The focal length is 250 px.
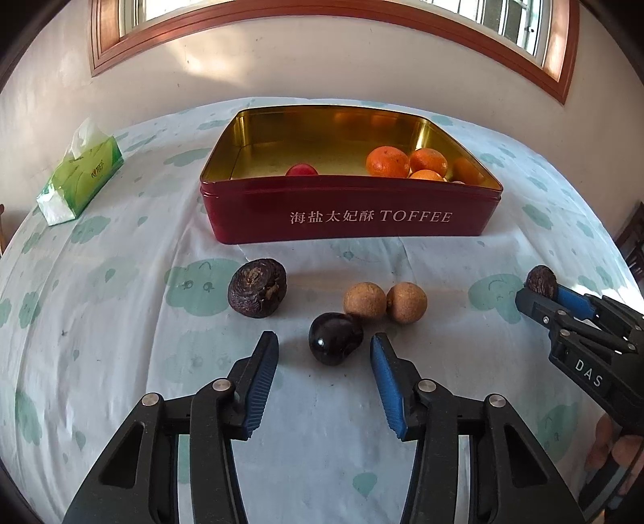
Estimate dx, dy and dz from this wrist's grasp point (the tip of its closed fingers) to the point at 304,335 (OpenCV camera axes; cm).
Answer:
(-1.0, -0.1, 0.1)

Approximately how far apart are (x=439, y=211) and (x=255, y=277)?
137 millimetres

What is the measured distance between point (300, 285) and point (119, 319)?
0.13 meters

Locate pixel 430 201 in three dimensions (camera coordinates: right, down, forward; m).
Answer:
(0.075, -0.050, 0.158)

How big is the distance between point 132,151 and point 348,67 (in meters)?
0.52

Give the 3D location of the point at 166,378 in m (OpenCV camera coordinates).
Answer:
(-0.087, 0.058, 0.108)

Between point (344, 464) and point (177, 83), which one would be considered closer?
point (344, 464)

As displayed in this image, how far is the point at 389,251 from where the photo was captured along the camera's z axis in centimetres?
17.3

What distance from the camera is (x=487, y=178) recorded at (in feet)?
0.58

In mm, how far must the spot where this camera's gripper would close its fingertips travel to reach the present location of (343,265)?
52

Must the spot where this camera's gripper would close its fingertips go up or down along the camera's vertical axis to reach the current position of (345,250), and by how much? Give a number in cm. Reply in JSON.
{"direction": "up", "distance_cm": 5.0}

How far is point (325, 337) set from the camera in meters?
0.11

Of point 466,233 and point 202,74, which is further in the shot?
point 202,74

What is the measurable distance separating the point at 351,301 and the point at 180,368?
0.10 metres

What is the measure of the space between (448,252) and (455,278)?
2.5cm

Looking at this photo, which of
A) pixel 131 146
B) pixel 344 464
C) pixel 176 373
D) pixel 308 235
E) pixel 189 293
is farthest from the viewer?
pixel 131 146

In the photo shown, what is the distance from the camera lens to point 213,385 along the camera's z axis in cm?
7.4

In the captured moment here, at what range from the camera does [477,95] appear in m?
0.47

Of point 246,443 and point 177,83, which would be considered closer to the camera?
point 246,443

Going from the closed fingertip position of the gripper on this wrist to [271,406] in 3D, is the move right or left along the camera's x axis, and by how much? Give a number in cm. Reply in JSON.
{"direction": "left", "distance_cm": 2.5}

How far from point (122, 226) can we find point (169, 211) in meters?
0.06

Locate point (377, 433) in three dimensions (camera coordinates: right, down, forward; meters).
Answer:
(0.026, 0.078, 0.100)

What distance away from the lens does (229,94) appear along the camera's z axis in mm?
495

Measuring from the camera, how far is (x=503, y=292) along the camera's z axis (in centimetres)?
15.6

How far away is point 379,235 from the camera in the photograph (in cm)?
18.0

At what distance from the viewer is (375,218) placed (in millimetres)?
167

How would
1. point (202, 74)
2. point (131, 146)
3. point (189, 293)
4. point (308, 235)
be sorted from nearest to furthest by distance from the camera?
1. point (189, 293)
2. point (308, 235)
3. point (131, 146)
4. point (202, 74)
